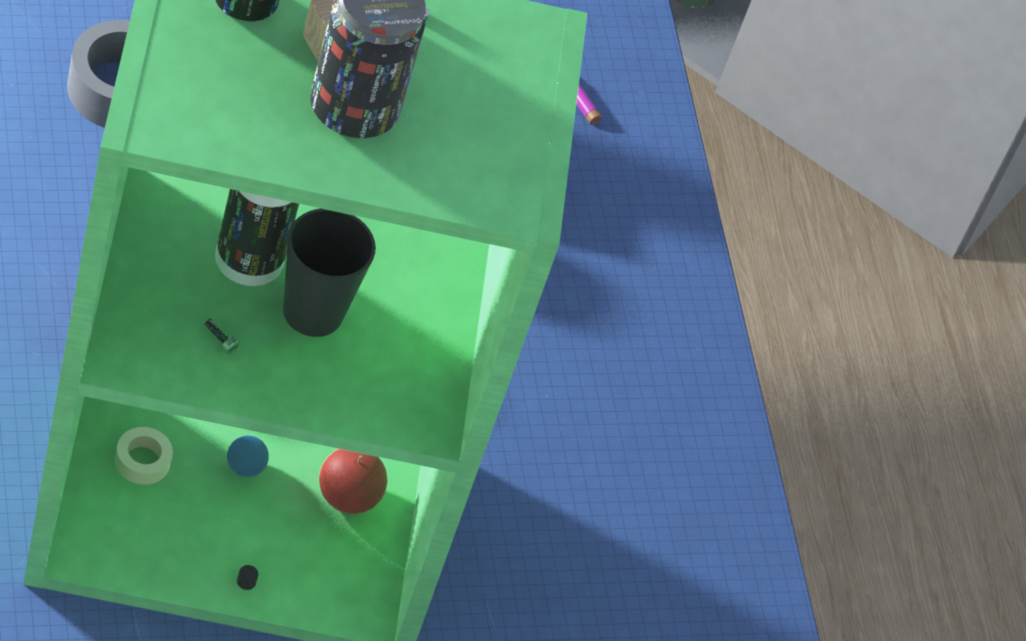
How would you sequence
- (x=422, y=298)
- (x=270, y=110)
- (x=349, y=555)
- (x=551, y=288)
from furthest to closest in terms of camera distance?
(x=551, y=288), (x=349, y=555), (x=422, y=298), (x=270, y=110)

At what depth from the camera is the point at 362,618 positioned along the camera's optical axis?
3.15m

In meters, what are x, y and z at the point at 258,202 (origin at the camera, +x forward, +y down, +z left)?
(2.863, -0.100, 0.215)

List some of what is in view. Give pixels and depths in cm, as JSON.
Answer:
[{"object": "cap", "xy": [247, 577], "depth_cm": 313.3}, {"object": "ball", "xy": [248, 456], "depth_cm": 318.7}]

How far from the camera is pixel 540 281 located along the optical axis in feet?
8.81

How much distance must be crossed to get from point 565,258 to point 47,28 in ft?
1.93

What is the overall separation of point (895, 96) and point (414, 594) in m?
1.83

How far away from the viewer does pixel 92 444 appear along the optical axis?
3202mm

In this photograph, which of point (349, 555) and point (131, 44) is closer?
point (131, 44)

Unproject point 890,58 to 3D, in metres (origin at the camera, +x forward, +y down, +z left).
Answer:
(4.649, -0.359, -0.519)

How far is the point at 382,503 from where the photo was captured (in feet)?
10.60

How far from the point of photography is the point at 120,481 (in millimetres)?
3184

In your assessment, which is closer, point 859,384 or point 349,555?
point 349,555

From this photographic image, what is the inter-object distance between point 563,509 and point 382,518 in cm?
18.7

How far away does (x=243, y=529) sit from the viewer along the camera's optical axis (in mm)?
3181

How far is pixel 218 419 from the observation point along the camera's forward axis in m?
2.88

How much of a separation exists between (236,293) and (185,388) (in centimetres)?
11.3

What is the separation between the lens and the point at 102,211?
2.67m
